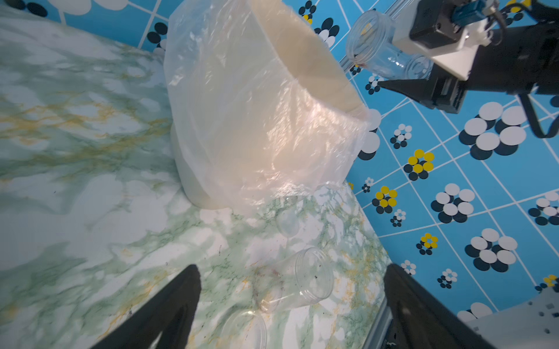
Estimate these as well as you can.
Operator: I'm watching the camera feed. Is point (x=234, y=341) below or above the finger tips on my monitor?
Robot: Below.
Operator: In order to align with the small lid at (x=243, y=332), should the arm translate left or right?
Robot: Left.
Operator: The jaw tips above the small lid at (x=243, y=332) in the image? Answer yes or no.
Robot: Yes.
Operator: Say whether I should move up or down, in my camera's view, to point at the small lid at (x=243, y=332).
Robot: Down.
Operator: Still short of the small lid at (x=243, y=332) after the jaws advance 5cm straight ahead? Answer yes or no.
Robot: Yes.
